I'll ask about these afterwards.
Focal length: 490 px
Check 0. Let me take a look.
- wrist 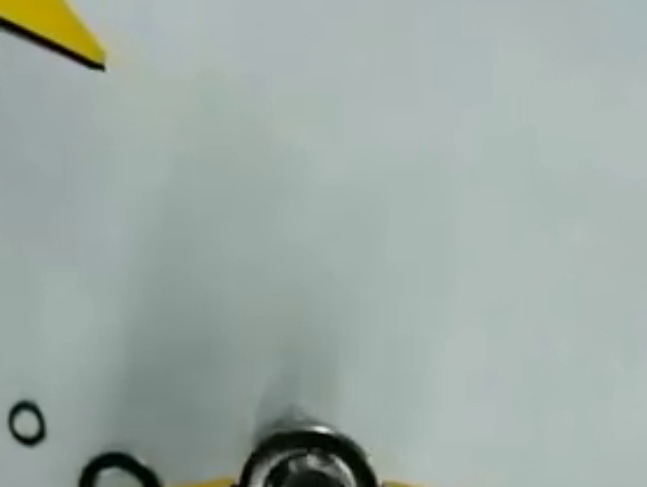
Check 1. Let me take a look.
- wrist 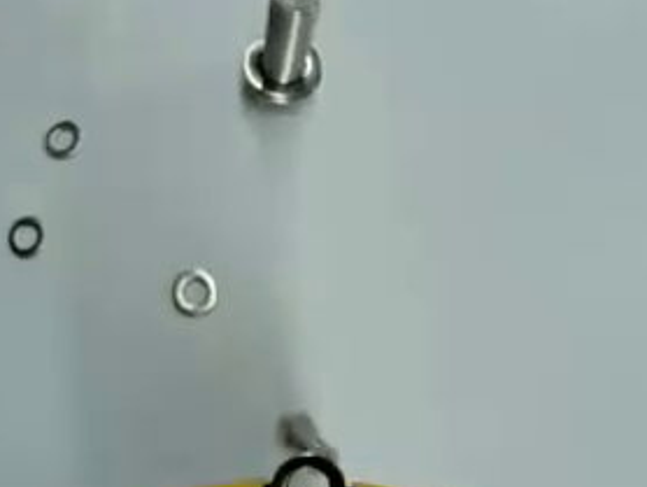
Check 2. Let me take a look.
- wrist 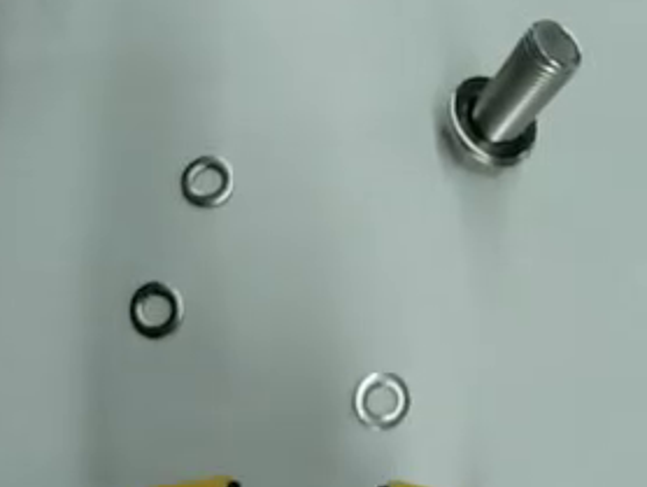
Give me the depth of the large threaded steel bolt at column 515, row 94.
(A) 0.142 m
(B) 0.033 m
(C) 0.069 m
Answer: (A)
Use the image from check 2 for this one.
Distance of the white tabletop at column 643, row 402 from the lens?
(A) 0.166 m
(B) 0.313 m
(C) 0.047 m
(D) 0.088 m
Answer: (A)
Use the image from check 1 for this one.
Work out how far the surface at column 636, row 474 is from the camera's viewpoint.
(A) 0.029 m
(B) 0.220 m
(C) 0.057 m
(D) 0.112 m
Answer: (B)
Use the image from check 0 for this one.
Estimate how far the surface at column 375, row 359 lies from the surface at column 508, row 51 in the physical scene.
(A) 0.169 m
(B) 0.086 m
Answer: (A)
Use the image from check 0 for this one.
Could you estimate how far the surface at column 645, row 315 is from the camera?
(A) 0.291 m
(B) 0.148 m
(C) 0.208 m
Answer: (C)
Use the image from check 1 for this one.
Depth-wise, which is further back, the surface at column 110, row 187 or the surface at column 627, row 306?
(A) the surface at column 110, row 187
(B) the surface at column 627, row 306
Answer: (B)
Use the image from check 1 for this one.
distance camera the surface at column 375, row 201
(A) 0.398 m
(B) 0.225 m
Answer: (B)
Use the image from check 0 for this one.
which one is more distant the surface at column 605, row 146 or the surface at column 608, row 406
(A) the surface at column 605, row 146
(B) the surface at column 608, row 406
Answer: (A)
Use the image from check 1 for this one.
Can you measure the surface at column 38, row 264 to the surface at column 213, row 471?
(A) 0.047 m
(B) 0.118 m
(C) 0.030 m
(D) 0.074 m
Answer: (B)
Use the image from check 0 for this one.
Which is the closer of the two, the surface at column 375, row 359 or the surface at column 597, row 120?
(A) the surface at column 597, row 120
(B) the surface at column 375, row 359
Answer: (B)
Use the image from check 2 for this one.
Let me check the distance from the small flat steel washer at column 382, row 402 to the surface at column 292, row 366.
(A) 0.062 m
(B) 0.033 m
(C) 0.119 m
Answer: (B)
